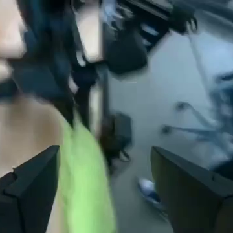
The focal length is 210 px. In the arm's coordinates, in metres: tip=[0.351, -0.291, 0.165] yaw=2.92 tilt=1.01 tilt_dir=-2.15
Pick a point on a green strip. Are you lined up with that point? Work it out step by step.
Green strip: pixel (86, 178)
Where the gripper would land if it went straight down: (28, 204)
Offset right in the image ≈ 0.066 m
Offset up in the image ≈ 0.035 m
Image right, in the arm's axes = (cos(yaw), sin(yaw)) = (cos(2.92), sin(2.92)) = (-0.976, 0.220)
Image up, in the arm's axes = (-sin(yaw), cos(yaw)) = (-0.220, -0.976)
Move = offset right × image right + offset up × image up = 0.066 × (-0.976, 0.220) + 0.035 × (-0.220, -0.976) = (-0.072, -0.020) m
Target = tip + move = (0.351, -0.291) + (-0.072, -0.020) = (0.279, -0.311) m
Distance to move = √((-0.072)² + (-0.020)²) = 0.075 m
Lined up (within 0.02 m)? 0.075 ≥ 0.02, so no
